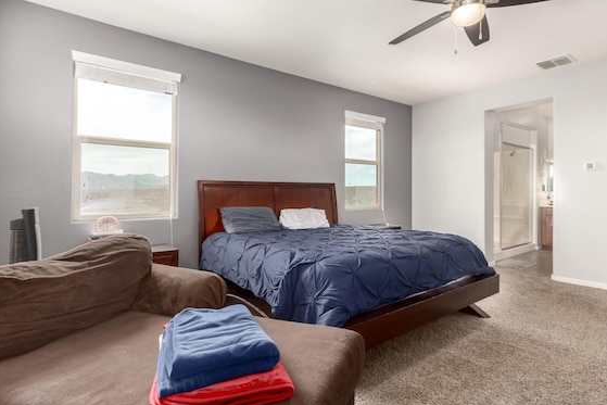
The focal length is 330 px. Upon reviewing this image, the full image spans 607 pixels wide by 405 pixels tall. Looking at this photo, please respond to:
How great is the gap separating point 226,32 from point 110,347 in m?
3.09

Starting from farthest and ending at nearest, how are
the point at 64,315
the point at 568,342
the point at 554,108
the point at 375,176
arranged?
the point at 375,176, the point at 554,108, the point at 568,342, the point at 64,315

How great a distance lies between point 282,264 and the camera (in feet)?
7.29

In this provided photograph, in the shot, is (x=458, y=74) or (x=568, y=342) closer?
(x=568, y=342)

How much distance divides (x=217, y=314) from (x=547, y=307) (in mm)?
3399

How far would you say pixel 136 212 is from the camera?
3.48 m

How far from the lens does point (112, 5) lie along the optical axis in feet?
9.65

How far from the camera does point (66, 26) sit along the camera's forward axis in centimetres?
306

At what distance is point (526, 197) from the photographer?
21.3ft

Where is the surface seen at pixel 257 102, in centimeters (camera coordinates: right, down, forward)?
(-57, -126, 423)

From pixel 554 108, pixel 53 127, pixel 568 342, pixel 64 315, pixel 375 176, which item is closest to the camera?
pixel 64 315

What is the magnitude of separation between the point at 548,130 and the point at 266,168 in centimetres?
635

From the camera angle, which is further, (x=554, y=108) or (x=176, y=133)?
(x=554, y=108)

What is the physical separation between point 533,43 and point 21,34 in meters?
4.89

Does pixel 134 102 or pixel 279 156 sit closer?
pixel 134 102

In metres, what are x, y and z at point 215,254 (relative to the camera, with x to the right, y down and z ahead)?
(-0.86, 0.51, 3.29)

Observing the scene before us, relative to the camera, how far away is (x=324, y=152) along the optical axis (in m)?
4.88

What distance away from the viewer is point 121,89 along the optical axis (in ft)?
11.2

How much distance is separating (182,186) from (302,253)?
2.00 metres

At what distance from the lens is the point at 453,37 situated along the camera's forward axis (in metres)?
3.40

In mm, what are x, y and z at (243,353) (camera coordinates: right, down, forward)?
(-172, 437, 962)

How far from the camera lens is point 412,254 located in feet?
8.01

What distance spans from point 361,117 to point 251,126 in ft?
6.47
